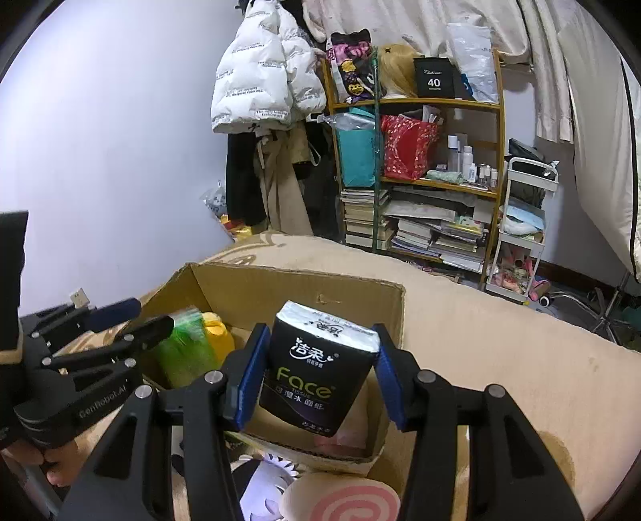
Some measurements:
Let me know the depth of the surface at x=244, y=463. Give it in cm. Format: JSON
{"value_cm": 15.0}
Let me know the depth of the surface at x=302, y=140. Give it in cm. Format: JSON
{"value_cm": 102.1}
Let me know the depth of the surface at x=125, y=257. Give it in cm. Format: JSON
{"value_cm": 93.8}
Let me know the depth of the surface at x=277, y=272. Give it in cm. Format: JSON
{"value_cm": 23.4}
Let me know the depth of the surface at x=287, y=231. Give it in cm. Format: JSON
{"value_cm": 121.4}
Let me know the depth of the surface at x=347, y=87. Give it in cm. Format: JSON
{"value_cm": 79.4}
